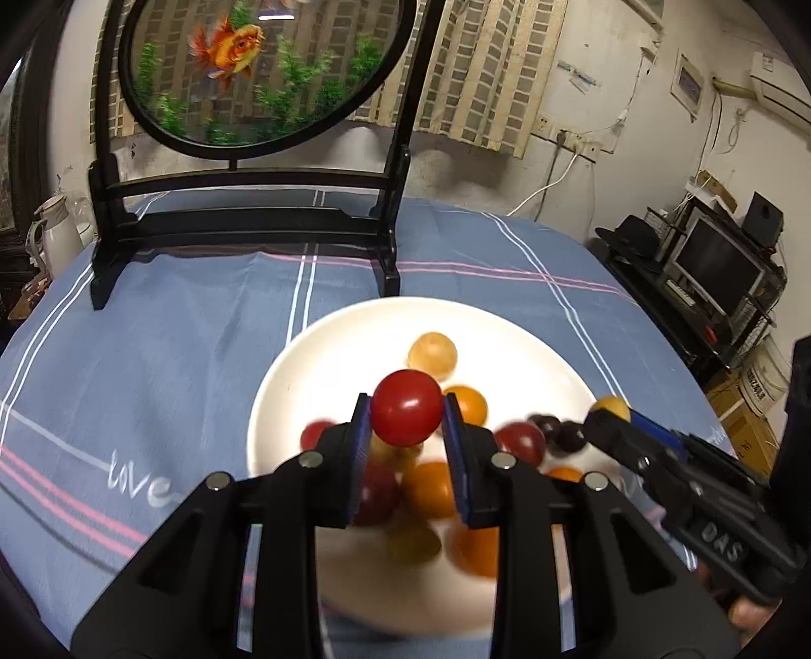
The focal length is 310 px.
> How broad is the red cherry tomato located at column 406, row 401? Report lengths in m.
0.027 m
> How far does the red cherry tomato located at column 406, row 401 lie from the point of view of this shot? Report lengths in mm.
107 mm
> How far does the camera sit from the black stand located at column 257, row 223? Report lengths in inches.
11.6 in
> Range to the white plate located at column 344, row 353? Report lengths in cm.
22.7 cm
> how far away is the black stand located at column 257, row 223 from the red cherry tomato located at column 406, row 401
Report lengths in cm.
27.8 cm
